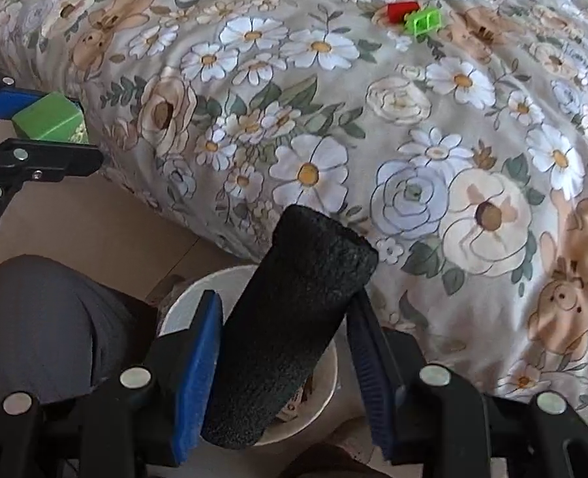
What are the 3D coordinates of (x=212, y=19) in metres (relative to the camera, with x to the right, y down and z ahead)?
(-0.096, -0.257, 0.415)

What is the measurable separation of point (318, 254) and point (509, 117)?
1.122 ft

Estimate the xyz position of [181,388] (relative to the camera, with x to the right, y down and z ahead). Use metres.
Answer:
(-0.023, 0.031, 0.076)

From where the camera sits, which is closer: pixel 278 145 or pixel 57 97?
pixel 57 97

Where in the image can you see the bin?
(190, 294)

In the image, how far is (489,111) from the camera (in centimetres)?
34.9

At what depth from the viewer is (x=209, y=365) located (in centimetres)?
10.0

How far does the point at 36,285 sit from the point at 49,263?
0.044 metres

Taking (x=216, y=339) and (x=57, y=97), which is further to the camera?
(x=57, y=97)

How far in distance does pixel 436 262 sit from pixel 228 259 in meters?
0.633

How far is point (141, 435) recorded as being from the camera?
6.4cm

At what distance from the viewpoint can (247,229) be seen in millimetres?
395

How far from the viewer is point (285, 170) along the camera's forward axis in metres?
0.344

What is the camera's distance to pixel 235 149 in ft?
1.198

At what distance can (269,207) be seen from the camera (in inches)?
14.09

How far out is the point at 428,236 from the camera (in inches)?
11.92

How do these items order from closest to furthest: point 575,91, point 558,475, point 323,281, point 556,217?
point 558,475, point 323,281, point 556,217, point 575,91

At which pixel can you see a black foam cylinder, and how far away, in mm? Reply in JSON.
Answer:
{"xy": [294, 326], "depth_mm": 112}

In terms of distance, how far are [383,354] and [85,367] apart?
45.7cm
